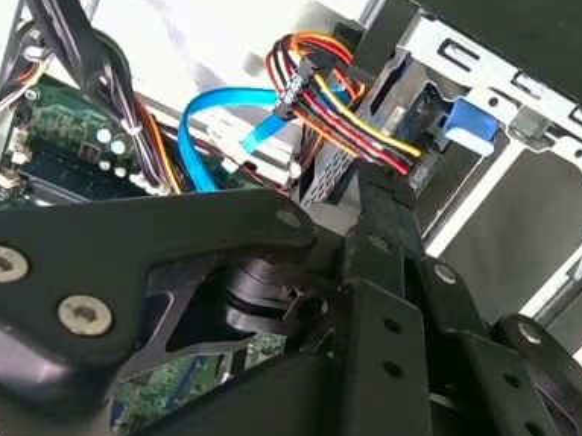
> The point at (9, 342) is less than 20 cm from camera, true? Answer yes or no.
Yes
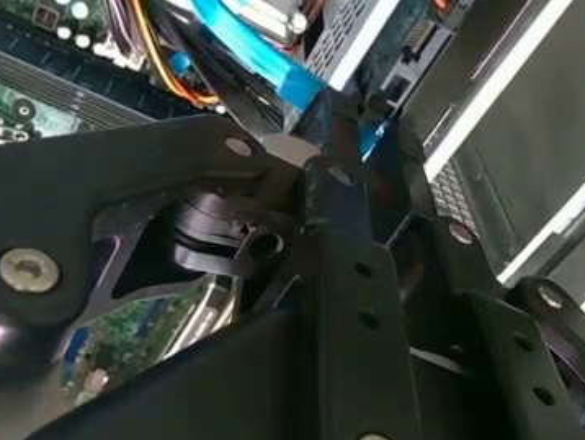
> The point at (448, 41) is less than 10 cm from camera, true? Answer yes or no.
No
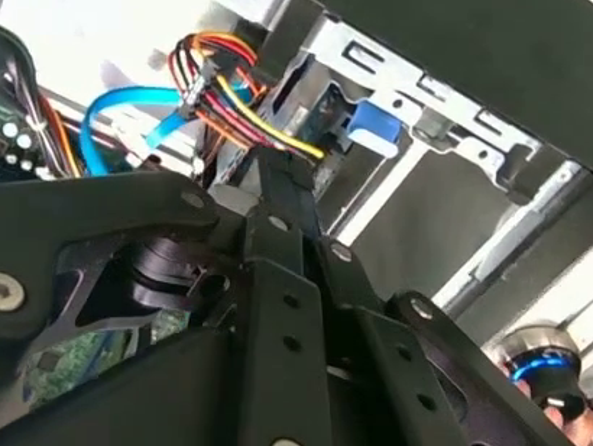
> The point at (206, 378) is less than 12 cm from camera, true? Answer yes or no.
Yes
